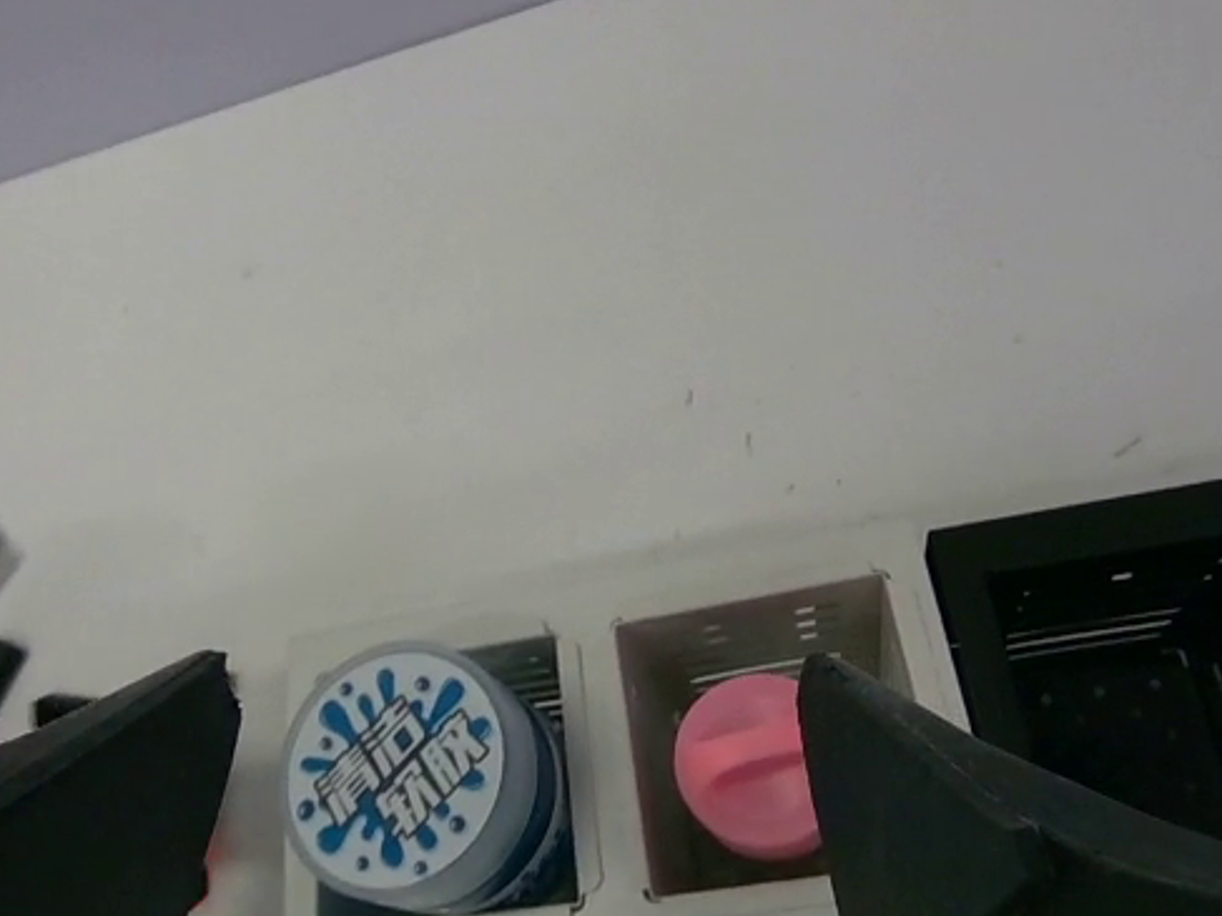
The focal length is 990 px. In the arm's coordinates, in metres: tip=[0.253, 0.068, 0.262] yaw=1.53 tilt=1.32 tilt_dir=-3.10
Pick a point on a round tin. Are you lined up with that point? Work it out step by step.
Round tin: pixel (417, 774)
Where the gripper would land if lowered vertically: (682, 824)
Error right in the picture ~ -0.054 m
Error up in the picture ~ 0.006 m
Picture right, in the arm's axes = (cos(yaw), sin(yaw)) = (cos(1.53), sin(1.53)) = (0.041, 0.999)
Picture up, in the arm's axes = (-sin(yaw), cos(yaw)) = (-0.999, 0.041)
Move = error right * picture right + error up * picture up = -0.054 * (0.041, 0.999) + 0.006 * (-0.999, 0.041) = (-0.008, -0.054) m
New position = tip + move = (0.253, 0.068) + (-0.008, -0.054) = (0.245, 0.014) m
Distance to move = sqrt((-0.008)**2 + (-0.054)**2) = 0.055 m
Lined up (within 0.02 m)? 0.055 >= 0.02, so no
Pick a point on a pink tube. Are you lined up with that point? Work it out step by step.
Pink tube: pixel (751, 766)
Where the gripper would land if lowered vertically: (682, 824)
Error right in the picture ~ 0.024 m
Error up in the picture ~ 0.005 m
Picture right, in the arm's axes = (cos(yaw), sin(yaw)) = (cos(1.53), sin(1.53)) = (0.041, 0.999)
Picture up, in the arm's axes = (-sin(yaw), cos(yaw)) = (-0.999, 0.041)
Move = error right * picture right + error up * picture up = 0.024 * (0.041, 0.999) + 0.005 * (-0.999, 0.041) = (-0.004, 0.024) m
New position = tip + move = (0.253, 0.068) + (-0.004, 0.024) = (0.249, 0.092) m
Distance to move = sqrt((-0.004)**2 + 0.024**2) = 0.024 m
Lined up (within 0.02 m)? 0.024 >= 0.02, so no
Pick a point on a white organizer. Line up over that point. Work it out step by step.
White organizer: pixel (595, 761)
Where the gripper would land if lowered vertically: (682, 824)
Error right in the picture ~ -0.020 m
Error up in the picture ~ 0.014 m
Picture right, in the arm's axes = (cos(yaw), sin(yaw)) = (cos(1.53), sin(1.53)) = (0.041, 0.999)
Picture up, in the arm's axes = (-sin(yaw), cos(yaw)) = (-0.999, 0.041)
Move = error right * picture right + error up * picture up = -0.020 * (0.041, 0.999) + 0.014 * (-0.999, 0.041) = (-0.015, -0.019) m
New position = tip + move = (0.253, 0.068) + (-0.015, -0.019) = (0.238, 0.049) m
Distance to move = sqrt((-0.015)**2 + (-0.019)**2) = 0.024 m
Lined up already (within 0.02 m)? 0.024 >= 0.02, so no
